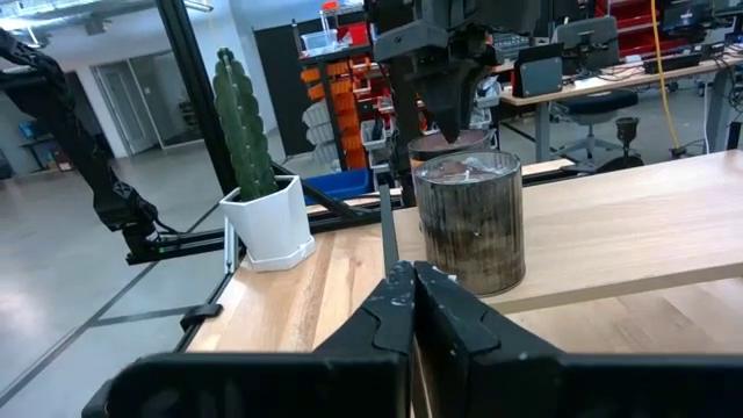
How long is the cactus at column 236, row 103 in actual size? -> 24.1 centimeters.
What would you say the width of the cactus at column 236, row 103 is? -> 6.6 centimeters.
